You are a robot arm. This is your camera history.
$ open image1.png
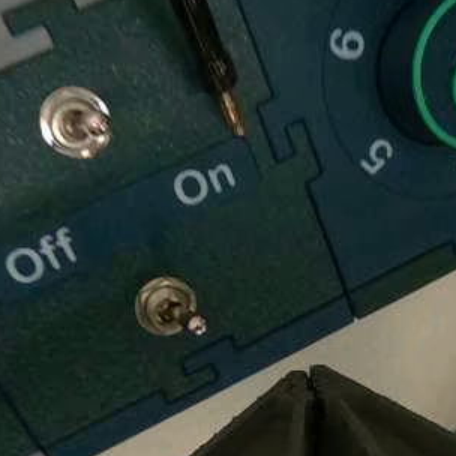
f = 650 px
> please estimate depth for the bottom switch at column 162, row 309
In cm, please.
Around 17.9 cm
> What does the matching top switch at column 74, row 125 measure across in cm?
Around 1.7 cm
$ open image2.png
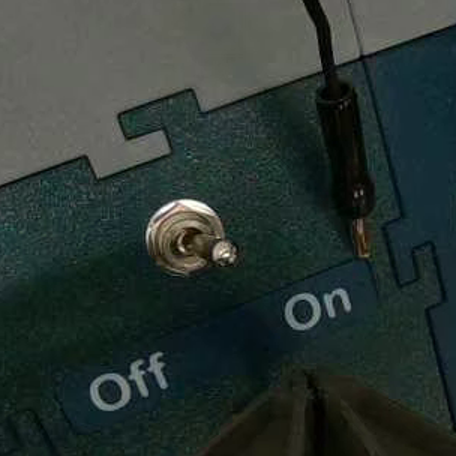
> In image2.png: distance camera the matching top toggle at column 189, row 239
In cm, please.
Around 14.0 cm
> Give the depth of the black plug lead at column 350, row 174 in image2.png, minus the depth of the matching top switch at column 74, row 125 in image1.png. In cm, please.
-3.0 cm
